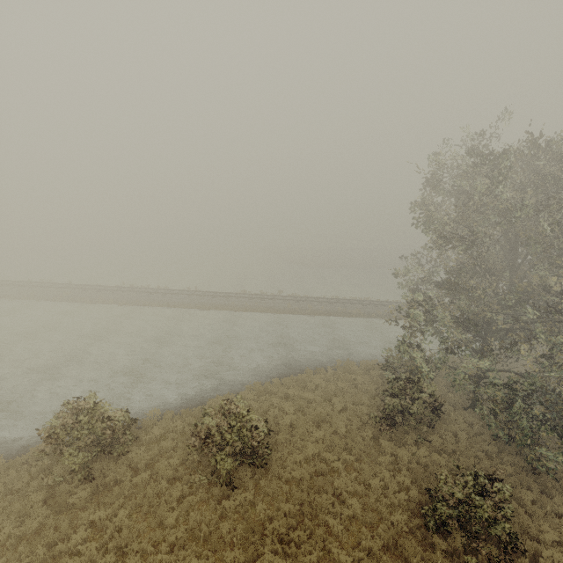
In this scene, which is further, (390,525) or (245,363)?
(245,363)

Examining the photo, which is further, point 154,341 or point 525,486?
point 154,341

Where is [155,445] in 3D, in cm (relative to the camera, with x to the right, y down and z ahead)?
(-551, 716, 1228)

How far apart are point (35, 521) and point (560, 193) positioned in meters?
22.3

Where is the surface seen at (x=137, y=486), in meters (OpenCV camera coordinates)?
(-5.41, 7.72, 10.59)

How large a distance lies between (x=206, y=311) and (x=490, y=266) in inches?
997

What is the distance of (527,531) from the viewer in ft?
33.2

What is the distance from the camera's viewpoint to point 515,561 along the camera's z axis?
888 centimetres

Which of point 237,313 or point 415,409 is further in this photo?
point 237,313

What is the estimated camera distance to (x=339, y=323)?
1206 inches

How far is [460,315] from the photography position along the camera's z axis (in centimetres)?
1422

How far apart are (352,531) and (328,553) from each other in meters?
1.19

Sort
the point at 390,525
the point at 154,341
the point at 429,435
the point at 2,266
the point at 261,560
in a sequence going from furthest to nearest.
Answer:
the point at 2,266
the point at 154,341
the point at 429,435
the point at 390,525
the point at 261,560

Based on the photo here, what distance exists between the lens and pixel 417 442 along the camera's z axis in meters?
14.0

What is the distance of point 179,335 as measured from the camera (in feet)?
80.5

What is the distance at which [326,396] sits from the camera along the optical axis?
16719mm

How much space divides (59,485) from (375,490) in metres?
12.0

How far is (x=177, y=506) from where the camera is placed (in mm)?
10000

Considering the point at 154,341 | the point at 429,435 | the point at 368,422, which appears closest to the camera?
the point at 429,435

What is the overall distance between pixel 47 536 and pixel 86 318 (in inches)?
865

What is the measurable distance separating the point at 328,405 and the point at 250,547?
27.6 feet
